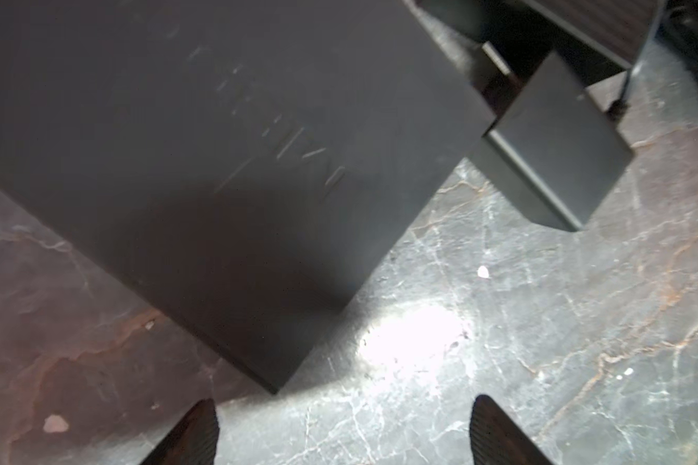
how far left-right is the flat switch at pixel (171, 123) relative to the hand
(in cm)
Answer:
4.1 centimetres to the left
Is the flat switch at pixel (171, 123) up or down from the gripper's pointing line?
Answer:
up
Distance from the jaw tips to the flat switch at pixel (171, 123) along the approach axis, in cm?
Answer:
2.7 centimetres
